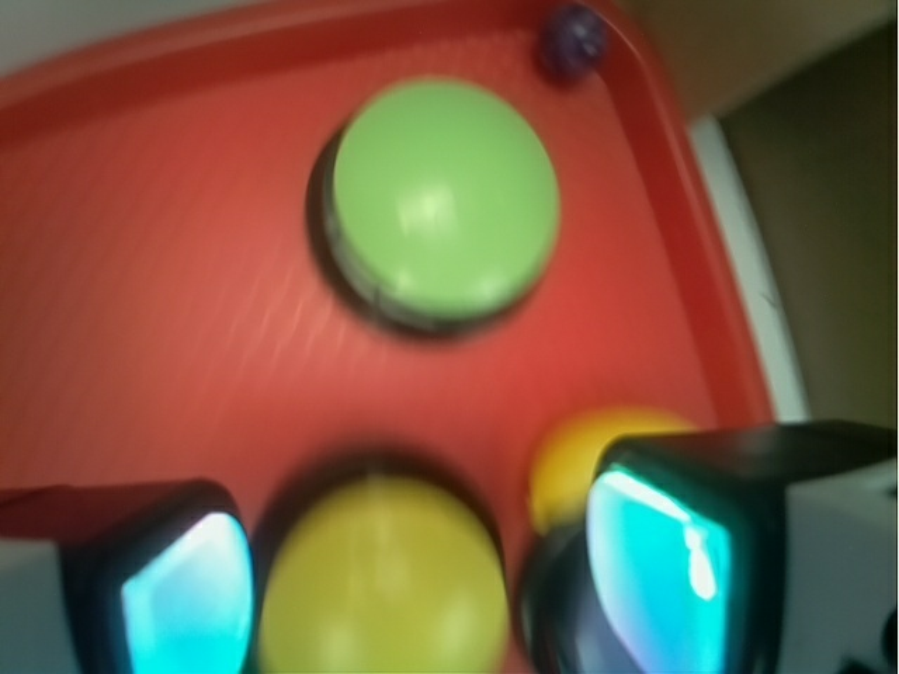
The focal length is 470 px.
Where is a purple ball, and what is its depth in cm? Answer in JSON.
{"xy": [573, 40], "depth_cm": 16.3}
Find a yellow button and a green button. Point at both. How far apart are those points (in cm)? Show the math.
Yellow button: at (381, 584), depth ≈ 12.3 cm
Green button: at (443, 198), depth ≈ 13.8 cm
Gap in the image plane ≈ 10.9 cm
Depth gap = 13.8 - 12.3 = 1.5 cm
Distance = sqrt(gap in the image plane^2 + depth gap^2) = sqrt(10.9^2 + 1.5^2) = 11.0 cm
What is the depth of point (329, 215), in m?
0.140
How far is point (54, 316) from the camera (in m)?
0.139
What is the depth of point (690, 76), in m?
0.171
